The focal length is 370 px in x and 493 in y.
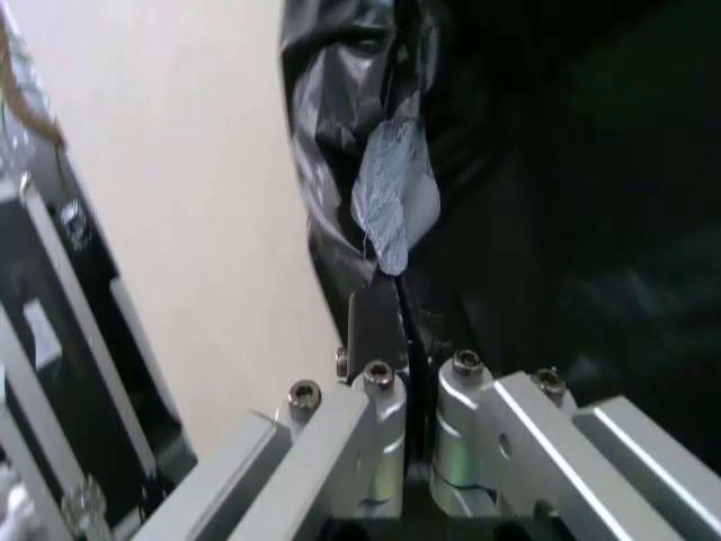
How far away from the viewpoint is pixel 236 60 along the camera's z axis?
1.218 feet

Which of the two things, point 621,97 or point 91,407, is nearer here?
point 621,97

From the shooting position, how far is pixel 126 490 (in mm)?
1001

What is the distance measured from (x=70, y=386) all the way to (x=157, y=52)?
78.9cm

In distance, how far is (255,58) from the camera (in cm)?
35.8

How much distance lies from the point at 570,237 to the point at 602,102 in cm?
5.5

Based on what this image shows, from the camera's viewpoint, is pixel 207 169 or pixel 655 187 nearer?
pixel 655 187

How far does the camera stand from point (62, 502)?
2.884 ft

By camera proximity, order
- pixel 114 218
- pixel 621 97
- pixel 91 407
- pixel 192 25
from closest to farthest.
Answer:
pixel 621 97 → pixel 192 25 → pixel 114 218 → pixel 91 407

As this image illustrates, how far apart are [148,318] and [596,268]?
2.125 ft

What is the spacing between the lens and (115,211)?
0.577 meters

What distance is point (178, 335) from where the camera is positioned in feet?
1.926

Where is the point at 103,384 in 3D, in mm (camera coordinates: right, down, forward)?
(-671, 220, 964)

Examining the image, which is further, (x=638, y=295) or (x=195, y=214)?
(x=195, y=214)

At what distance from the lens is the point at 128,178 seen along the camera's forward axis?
53.0 centimetres

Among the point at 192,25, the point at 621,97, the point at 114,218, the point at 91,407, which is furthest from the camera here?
the point at 91,407

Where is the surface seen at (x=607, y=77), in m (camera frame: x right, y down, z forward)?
(0.124, -0.073, 0.180)

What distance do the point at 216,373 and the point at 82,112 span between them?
352 mm

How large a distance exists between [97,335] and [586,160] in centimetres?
111.1

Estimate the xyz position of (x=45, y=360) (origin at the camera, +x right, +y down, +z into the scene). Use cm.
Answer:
(-72.0, 15.0, 84.3)

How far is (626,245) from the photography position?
0.199 meters

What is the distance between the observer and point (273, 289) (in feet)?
1.449

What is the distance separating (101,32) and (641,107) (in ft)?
1.875
